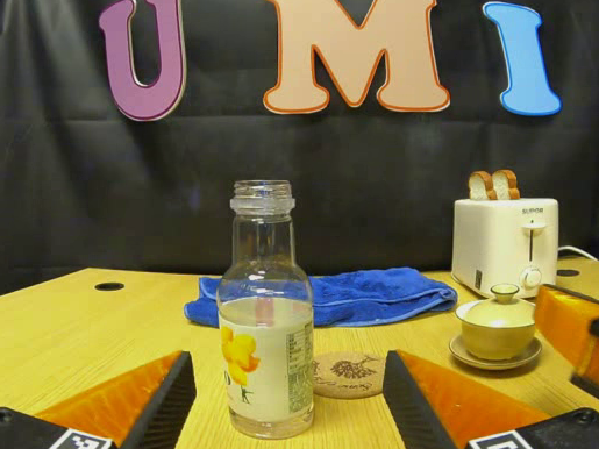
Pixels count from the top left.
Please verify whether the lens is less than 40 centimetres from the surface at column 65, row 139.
no
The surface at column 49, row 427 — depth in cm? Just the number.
6.9
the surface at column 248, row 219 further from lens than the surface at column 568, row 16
no
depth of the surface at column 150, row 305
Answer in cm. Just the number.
51.1
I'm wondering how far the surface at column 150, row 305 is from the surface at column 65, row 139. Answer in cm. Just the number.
43.3
